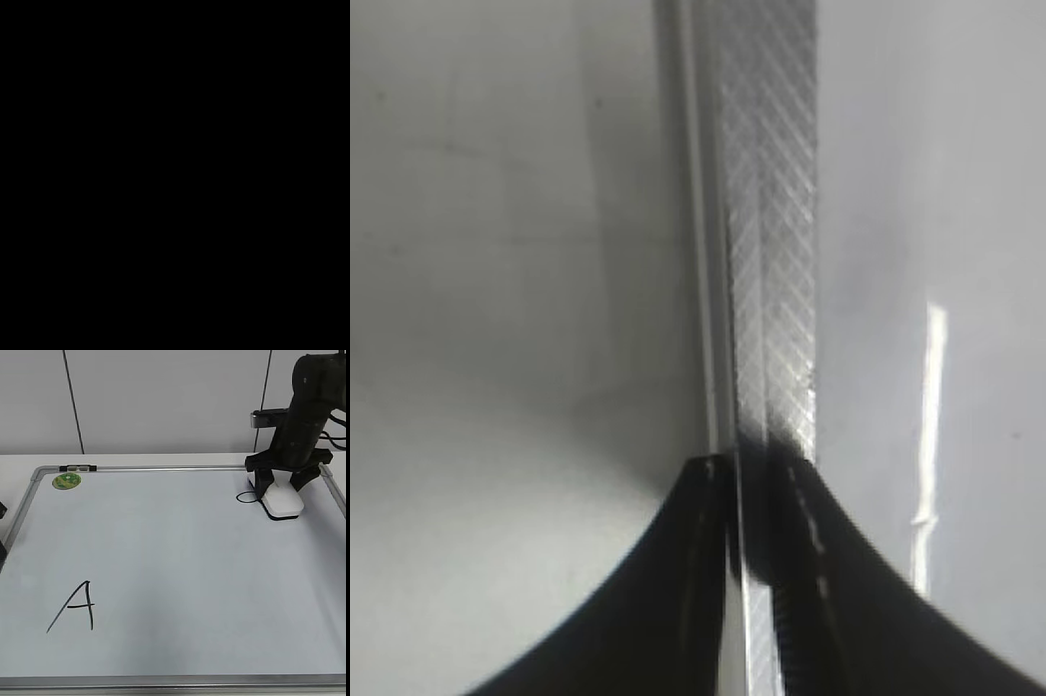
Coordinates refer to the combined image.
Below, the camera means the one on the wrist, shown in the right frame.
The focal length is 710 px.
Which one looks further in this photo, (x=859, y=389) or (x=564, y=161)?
(x=859, y=389)

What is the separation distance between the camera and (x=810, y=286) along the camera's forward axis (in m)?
0.110

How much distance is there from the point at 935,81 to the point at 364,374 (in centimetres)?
9.2

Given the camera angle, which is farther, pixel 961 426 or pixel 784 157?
pixel 961 426

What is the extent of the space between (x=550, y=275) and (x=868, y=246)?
49mm

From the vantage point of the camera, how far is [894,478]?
0.132 metres

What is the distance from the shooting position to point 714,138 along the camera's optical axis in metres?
0.100

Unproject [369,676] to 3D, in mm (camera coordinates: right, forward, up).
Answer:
(-52, 118, -52)

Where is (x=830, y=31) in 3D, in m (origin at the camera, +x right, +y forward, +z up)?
(0.018, 0.098, 0.044)

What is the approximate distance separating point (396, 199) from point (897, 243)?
74mm

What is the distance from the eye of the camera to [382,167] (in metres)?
0.093

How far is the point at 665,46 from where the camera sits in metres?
0.095

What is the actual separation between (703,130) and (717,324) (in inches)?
1.15

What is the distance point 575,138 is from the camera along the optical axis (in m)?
0.096

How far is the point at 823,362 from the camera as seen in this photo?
0.118 meters

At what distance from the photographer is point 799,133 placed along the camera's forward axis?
0.336 feet

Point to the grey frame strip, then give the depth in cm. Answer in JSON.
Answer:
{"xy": [767, 217], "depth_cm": 10.5}
